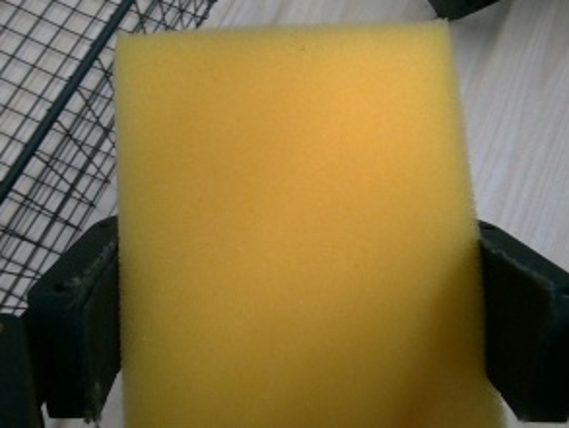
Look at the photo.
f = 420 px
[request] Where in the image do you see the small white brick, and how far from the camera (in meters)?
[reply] I don't see any small white brick in this image.
